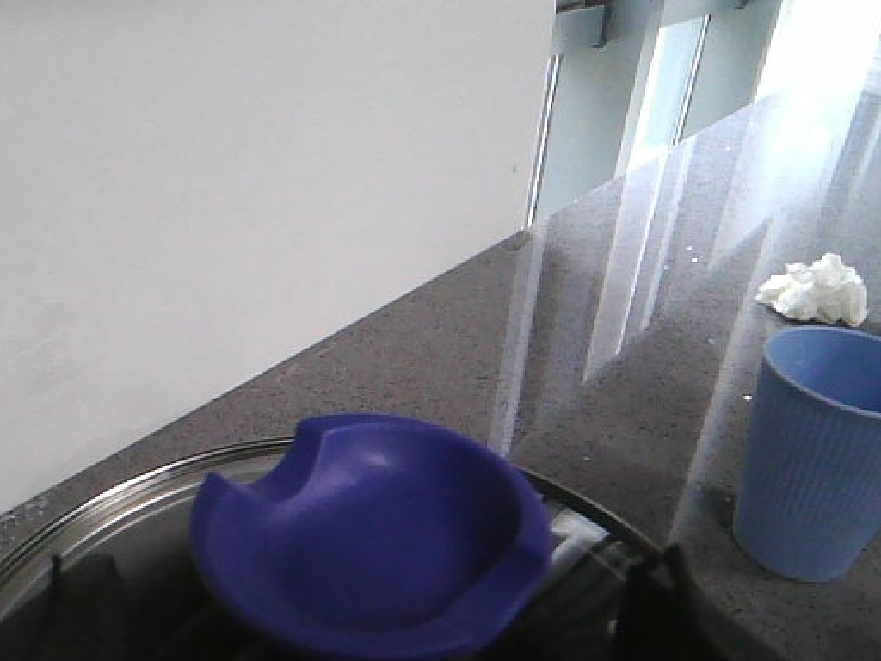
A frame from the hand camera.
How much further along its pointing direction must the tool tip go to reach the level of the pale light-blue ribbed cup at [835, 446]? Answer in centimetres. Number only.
23.5
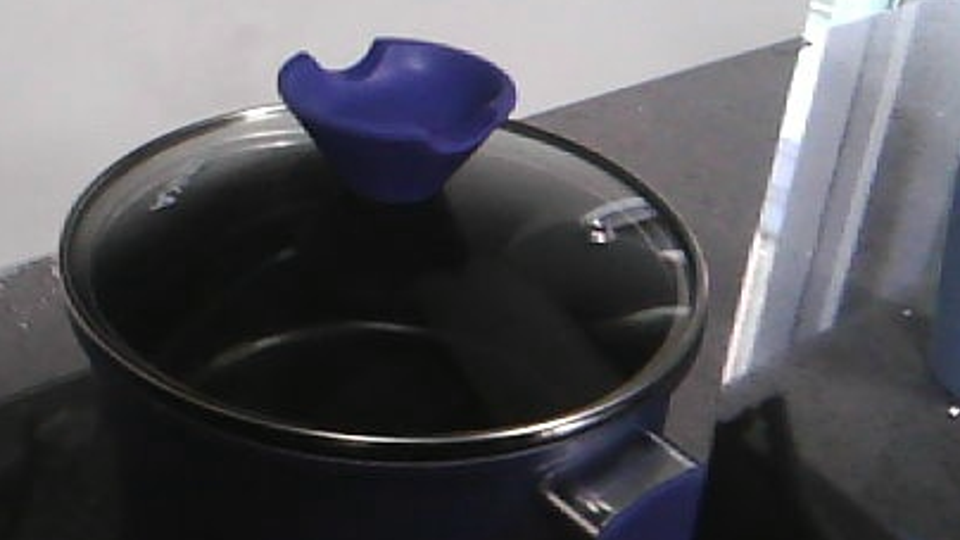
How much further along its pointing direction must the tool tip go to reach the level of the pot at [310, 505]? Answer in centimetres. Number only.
11.3
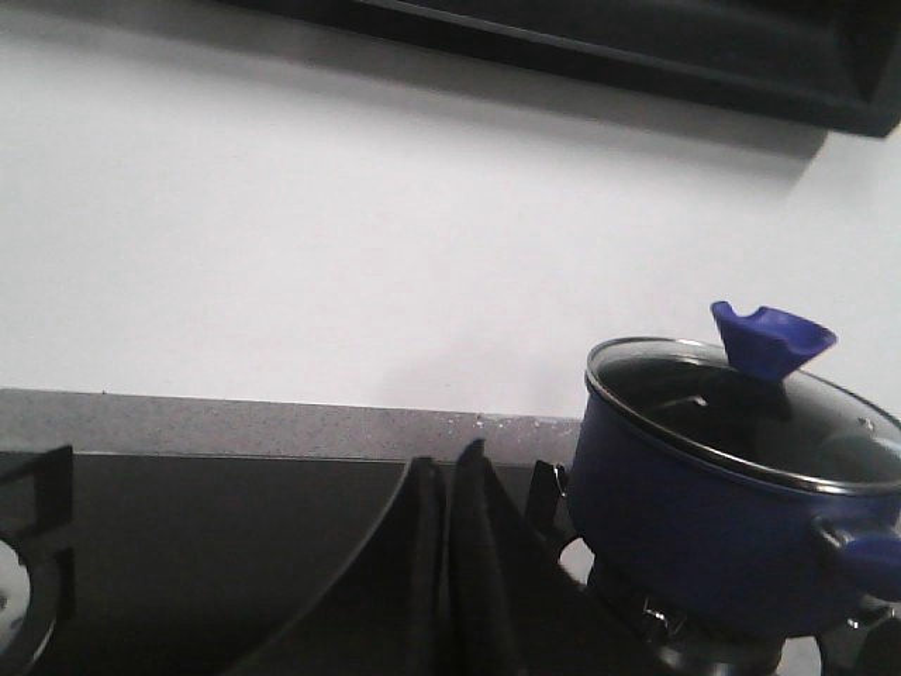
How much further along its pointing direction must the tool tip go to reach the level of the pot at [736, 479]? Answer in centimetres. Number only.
15.3
